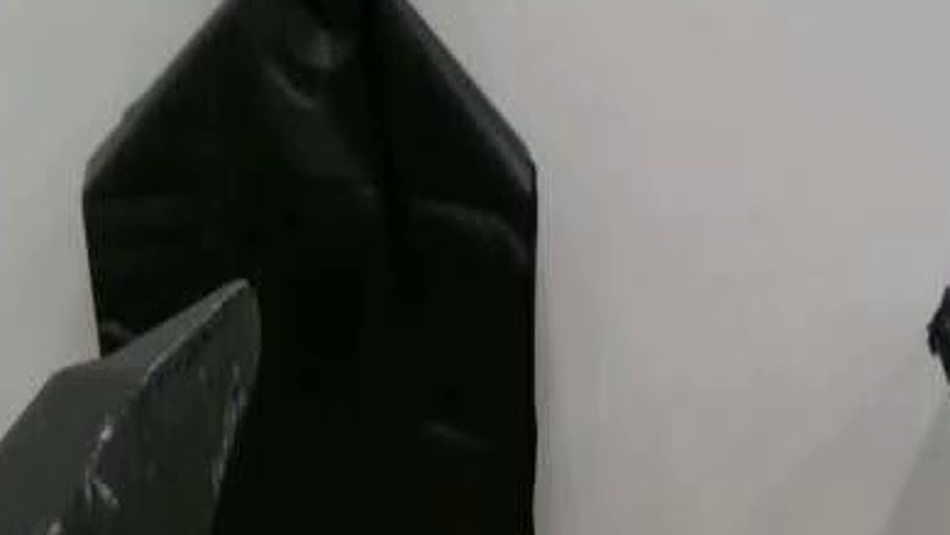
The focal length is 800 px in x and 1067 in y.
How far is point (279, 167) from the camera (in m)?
0.519
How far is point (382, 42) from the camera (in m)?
0.504
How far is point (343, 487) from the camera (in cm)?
56.9
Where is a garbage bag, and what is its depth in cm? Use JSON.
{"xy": [316, 155], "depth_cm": 51.9}
